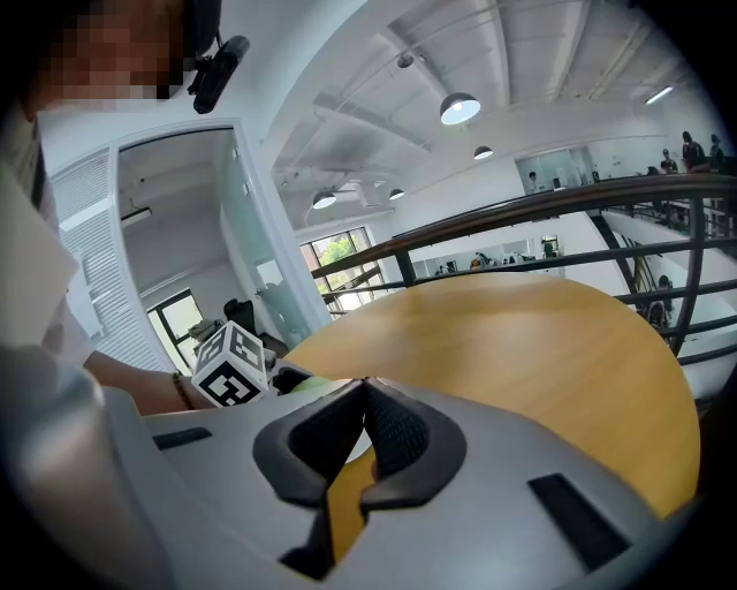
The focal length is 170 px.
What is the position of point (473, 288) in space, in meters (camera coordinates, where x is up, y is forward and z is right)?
(0.006, 0.541, 0.362)

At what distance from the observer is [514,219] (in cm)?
47.7

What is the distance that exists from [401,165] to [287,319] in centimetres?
624.0

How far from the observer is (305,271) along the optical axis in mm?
1249

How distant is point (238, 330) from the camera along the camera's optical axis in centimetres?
18.8

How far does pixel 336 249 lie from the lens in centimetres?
548.3

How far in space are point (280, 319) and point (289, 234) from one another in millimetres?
929

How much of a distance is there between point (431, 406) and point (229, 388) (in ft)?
0.655

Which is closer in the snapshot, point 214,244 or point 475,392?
point 475,392

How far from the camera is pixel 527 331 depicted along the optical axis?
0.274 m

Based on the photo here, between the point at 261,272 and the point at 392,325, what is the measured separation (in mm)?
1427

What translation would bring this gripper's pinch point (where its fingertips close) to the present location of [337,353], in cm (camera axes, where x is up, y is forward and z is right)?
(-13.7, 39.9, -8.4)

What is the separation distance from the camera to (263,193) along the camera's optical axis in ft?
3.456

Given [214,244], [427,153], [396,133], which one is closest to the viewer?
[214,244]

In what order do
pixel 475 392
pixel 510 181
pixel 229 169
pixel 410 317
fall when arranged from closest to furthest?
1. pixel 475 392
2. pixel 410 317
3. pixel 229 169
4. pixel 510 181

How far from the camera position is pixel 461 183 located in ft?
15.652

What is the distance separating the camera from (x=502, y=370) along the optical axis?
0.233m

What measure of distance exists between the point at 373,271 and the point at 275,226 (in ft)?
15.284

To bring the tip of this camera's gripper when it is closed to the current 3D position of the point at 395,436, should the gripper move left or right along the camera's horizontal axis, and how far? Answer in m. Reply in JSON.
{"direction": "right", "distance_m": 0.019}

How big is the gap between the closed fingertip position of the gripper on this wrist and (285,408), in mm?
53

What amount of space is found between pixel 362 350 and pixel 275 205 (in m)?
1.220

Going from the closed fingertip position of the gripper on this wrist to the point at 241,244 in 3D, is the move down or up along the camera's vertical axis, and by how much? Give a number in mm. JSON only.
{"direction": "up", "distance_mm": 540}

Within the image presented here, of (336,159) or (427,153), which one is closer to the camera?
(336,159)

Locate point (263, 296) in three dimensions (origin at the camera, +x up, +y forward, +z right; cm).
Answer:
(-6.9, 175.6, -116.1)

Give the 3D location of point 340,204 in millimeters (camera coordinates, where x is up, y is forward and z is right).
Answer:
(2621, 4951, -845)

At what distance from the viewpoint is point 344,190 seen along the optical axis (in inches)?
155.31

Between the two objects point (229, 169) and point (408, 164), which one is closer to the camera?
point (229, 169)
